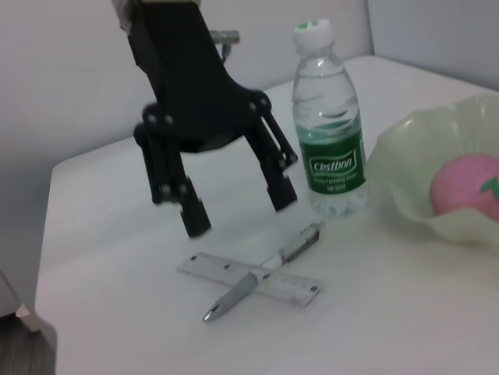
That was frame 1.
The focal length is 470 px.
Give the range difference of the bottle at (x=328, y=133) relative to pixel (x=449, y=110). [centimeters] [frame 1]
About -6.6 cm.

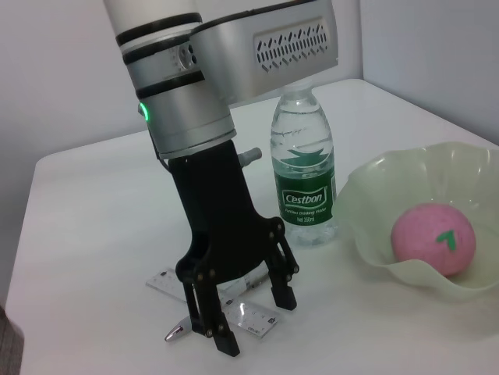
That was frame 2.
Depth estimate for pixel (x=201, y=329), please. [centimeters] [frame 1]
About 37.2 cm.

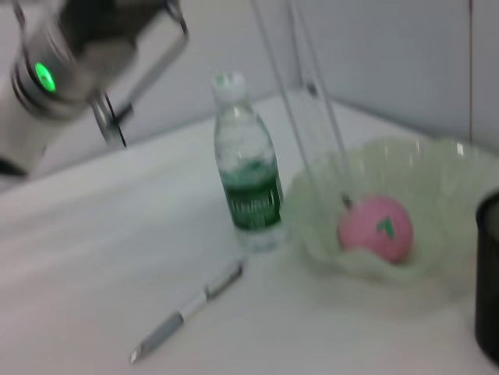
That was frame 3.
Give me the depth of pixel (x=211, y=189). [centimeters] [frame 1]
About 57.1 cm.

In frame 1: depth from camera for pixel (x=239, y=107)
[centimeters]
About 32.0 cm.

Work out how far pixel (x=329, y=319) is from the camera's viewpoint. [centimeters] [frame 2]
About 39.1 cm.

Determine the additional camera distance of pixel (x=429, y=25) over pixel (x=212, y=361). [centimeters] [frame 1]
About 36.3 cm.

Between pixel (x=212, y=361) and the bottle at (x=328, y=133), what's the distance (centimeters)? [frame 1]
About 20.9 cm.

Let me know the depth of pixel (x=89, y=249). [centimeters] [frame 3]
About 57.5 cm.

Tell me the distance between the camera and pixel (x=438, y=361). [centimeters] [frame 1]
About 29.8 cm.

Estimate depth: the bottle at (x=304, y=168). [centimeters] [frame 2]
About 43.2 cm.

